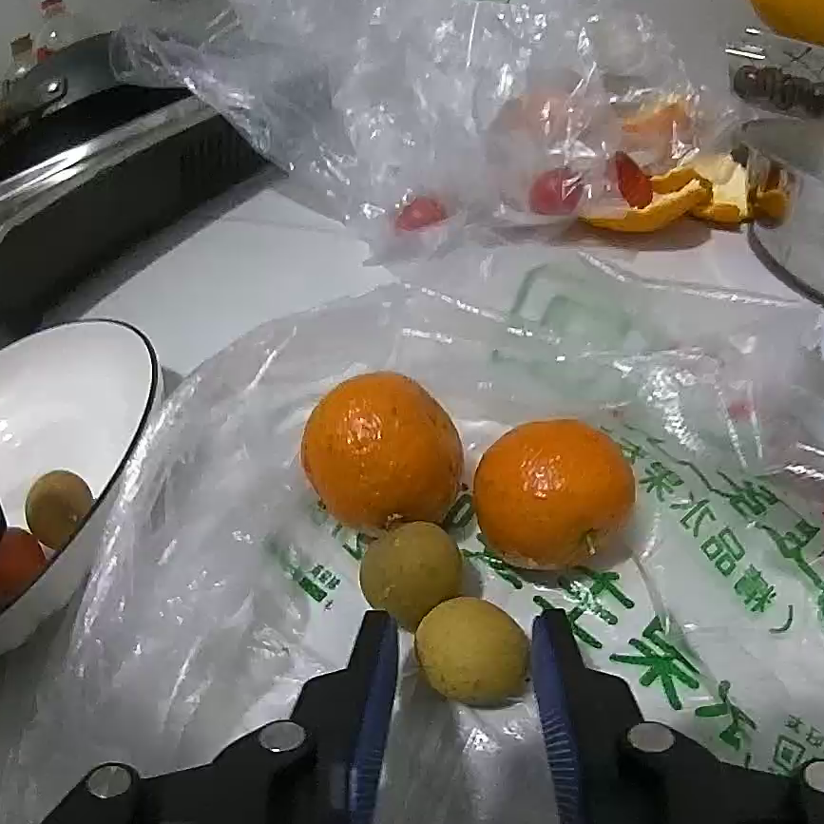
Which edge of the photo, right or left, is the white ceramic bowl seen at (67, 397) nearer to?
A. left
B. right

A

Measuring sideways from the plastic bag seen at (801, 599), which edge of the frame, left or right, could a ruler reach in the shortest distance?
A. left
B. right

B

